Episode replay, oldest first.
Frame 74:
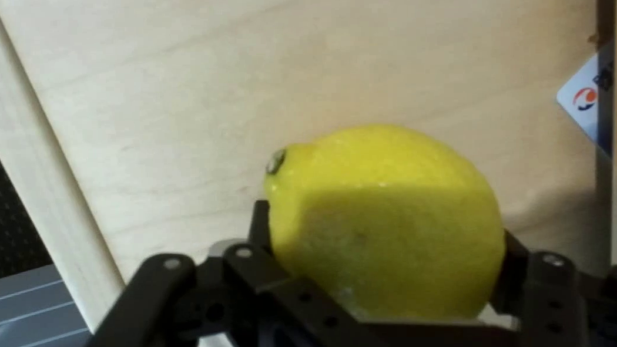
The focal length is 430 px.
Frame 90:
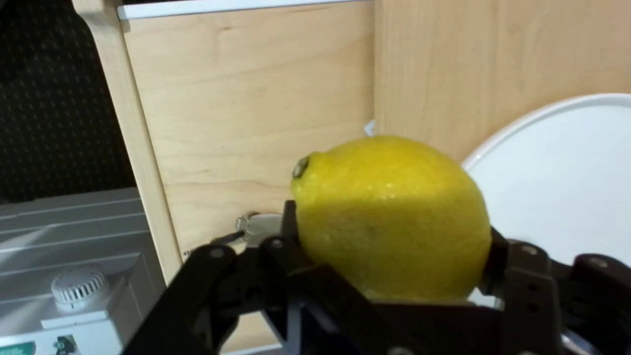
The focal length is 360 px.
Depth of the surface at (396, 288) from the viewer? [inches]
About 4.8 in.
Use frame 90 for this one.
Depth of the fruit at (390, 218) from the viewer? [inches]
About 4.8 in.
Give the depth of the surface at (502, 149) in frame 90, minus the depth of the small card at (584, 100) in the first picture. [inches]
5.1 in.
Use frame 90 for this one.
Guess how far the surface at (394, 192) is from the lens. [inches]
About 4.8 in.
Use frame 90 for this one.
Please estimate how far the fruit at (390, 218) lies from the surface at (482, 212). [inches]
About 1.4 in.
